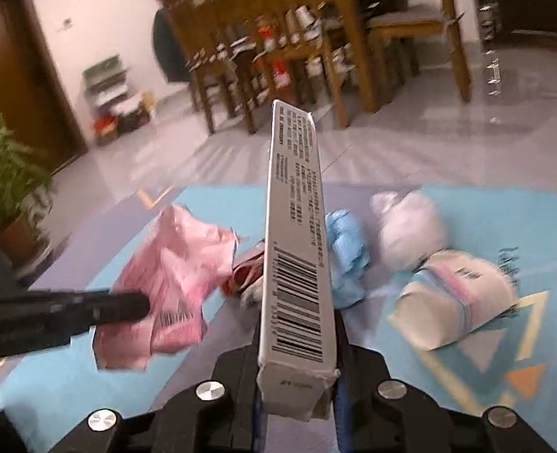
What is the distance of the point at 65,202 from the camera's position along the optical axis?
1946 millimetres

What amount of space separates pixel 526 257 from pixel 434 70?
7.368ft

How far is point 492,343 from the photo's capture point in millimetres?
232

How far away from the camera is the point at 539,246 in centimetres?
28.8

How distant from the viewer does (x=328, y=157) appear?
134.5 centimetres

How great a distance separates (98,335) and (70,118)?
3.17 metres

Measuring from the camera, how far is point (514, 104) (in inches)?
53.13

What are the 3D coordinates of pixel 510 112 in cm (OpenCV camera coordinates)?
(100.8, -50.5, 128.1)

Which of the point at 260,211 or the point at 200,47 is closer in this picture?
the point at 260,211

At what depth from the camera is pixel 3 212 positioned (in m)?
1.13

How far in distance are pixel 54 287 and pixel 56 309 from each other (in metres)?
0.45

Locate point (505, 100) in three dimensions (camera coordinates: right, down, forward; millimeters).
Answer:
(1091, -624, 1417)

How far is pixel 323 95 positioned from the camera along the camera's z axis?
6.816 ft

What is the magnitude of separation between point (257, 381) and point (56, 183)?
290.4cm

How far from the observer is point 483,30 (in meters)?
2.44

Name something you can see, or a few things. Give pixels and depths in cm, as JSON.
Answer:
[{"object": "box", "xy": [296, 260], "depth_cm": 9.8}]

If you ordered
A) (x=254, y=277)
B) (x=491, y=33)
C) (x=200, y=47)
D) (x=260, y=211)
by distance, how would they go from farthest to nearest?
(x=491, y=33)
(x=200, y=47)
(x=260, y=211)
(x=254, y=277)

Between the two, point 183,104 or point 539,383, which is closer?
point 539,383
